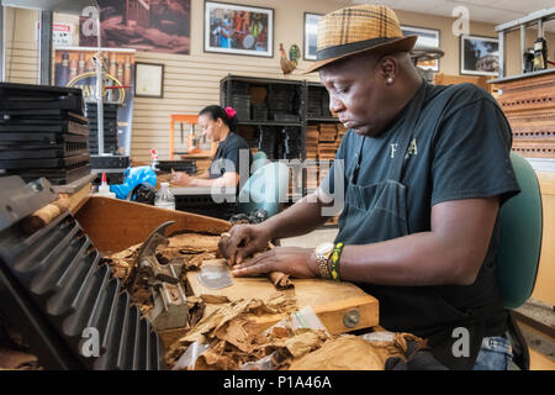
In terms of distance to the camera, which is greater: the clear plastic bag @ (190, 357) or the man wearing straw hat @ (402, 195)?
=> The man wearing straw hat is the farther one.
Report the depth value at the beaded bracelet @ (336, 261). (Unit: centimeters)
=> The depth is 121.1 centimeters.
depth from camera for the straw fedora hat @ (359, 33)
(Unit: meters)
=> That's 1.326 meters.
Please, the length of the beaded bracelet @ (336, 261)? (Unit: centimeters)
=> It measures roughly 7.8 centimeters.
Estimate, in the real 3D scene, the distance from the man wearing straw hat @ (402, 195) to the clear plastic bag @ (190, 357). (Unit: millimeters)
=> roughly 694 millimeters
